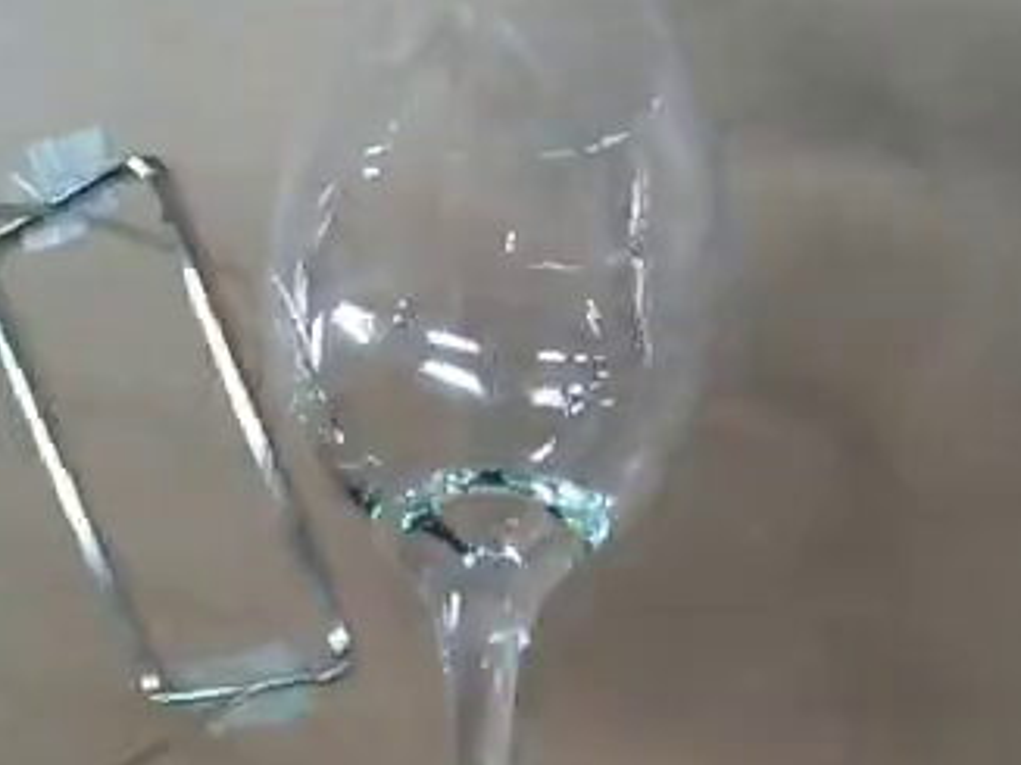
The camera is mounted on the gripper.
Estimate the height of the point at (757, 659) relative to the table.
0.0 inches.
